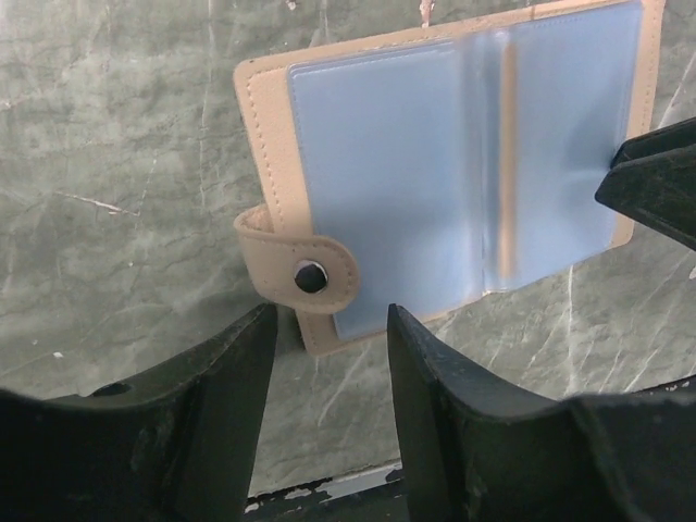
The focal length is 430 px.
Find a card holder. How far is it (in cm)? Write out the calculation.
Position in the image: (433, 165)
Edges: (432, 28), (483, 294)
Size in the image = √((483 − 432)² + (294 − 28)²) = 271 px
True size ≈ 10.2 cm
Distance = focal length × true size ÷ size in the image = 430 × 10.2 ÷ 271 = 16.2 cm
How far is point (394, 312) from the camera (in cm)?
14.1
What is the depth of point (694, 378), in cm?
25.9
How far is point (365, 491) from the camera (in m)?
0.198
